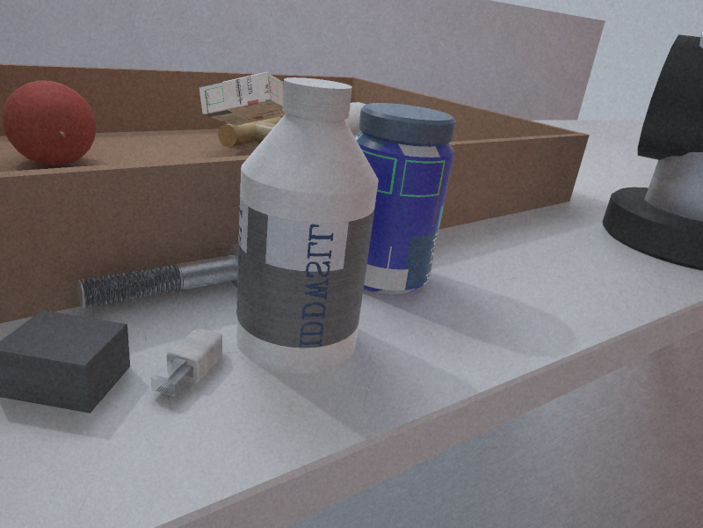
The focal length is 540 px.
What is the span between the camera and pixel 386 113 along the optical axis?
0.310 meters

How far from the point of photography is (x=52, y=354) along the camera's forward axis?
0.216 metres

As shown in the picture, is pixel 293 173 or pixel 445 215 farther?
pixel 445 215

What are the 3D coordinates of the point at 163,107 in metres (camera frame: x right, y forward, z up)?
(-0.233, 0.670, 0.194)

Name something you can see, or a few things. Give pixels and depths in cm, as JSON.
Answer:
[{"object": "jar", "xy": [405, 191], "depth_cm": 31.5}, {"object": "bolt", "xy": [159, 280], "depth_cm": 29.9}, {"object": "box", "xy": [243, 99], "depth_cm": 55.6}, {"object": "plug", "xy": [188, 362], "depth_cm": 24.2}]

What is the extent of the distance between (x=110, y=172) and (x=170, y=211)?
0.040m

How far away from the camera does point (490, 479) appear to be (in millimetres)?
1186

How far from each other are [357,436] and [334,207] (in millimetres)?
98

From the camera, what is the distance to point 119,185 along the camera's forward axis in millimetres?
283

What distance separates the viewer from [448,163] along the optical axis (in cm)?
32.3

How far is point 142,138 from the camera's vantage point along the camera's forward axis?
633mm

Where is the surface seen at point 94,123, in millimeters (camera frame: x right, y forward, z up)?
(-239, 500, 130)

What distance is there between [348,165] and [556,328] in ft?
0.600

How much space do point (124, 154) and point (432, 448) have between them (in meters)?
0.460

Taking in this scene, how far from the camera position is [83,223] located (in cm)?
27.9

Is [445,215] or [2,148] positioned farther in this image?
[2,148]

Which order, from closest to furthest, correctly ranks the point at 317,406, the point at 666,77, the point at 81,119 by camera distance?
the point at 317,406
the point at 666,77
the point at 81,119

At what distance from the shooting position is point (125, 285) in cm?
29.0
